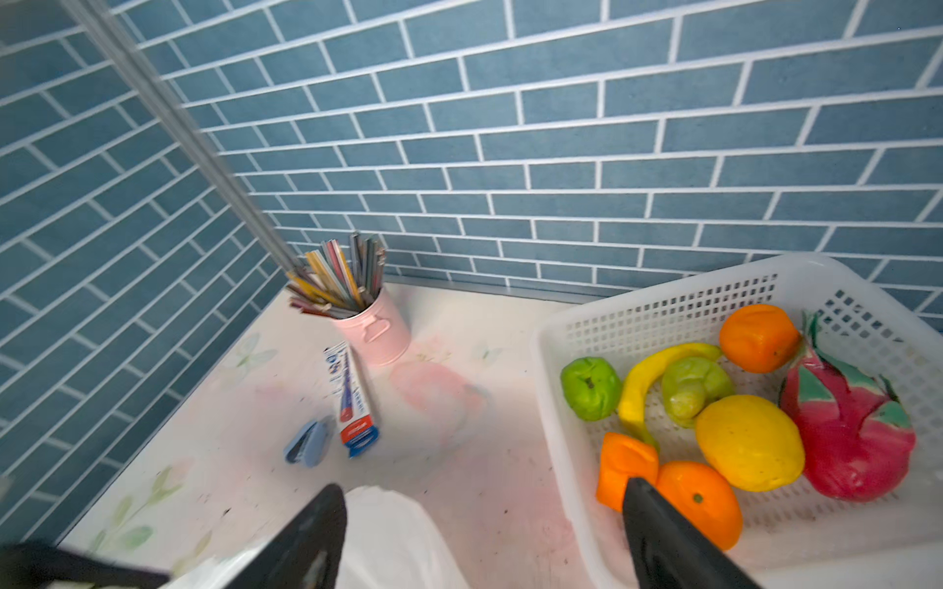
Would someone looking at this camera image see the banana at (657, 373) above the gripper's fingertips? Yes
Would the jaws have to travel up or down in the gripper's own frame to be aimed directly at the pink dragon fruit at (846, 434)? Down
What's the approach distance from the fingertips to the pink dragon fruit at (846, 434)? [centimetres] 14.7 centimetres
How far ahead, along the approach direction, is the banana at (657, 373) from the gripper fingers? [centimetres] 27.0 centimetres
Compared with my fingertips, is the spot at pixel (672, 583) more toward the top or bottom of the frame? Bottom
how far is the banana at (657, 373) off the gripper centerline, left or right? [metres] 0.224 metres to the right
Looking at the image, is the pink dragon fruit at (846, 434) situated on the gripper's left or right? Right
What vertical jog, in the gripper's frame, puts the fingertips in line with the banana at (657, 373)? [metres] 0.167 metres down
